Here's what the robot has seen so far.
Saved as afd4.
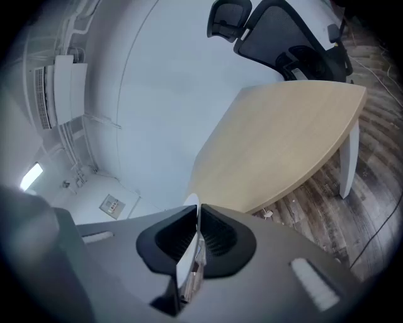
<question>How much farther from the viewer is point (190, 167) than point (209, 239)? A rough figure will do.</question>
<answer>1.24 metres.</answer>
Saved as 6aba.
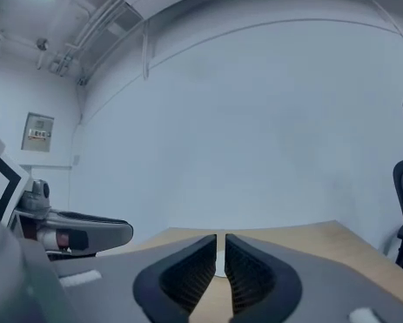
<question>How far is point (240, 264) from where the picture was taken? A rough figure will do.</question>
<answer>0.07 metres.</answer>
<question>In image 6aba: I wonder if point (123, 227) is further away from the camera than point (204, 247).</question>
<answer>Yes.</answer>
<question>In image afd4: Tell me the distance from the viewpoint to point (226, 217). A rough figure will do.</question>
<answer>0.07 metres.</answer>
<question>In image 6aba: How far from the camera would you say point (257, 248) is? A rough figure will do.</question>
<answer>0.07 metres.</answer>
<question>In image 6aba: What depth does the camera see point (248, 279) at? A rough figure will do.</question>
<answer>0.06 metres.</answer>
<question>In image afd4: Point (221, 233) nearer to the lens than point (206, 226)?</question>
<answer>Yes.</answer>
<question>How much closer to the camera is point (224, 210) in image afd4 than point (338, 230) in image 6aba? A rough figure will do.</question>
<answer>0.24 metres.</answer>
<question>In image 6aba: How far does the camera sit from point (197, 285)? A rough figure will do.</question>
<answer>0.07 metres.</answer>
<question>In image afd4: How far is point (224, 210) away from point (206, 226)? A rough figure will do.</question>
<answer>0.03 metres.</answer>
